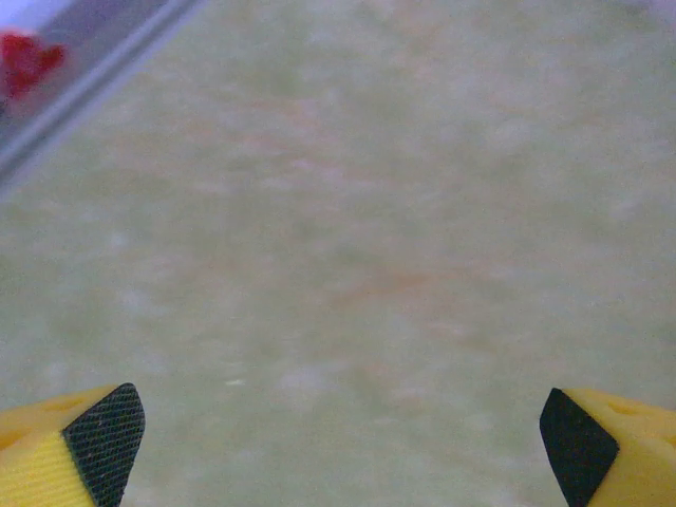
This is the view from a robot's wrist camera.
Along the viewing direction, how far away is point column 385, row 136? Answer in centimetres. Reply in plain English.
Point column 385, row 136 sits about 33.0 cm away.
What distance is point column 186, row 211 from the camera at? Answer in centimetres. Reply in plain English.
28.2 cm from the camera.
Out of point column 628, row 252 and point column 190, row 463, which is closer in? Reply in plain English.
Point column 190, row 463 is closer to the camera.
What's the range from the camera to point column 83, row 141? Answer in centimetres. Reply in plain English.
I'd estimate 28.6 cm.
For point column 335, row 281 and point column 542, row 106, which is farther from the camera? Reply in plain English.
The farther one is point column 542, row 106.
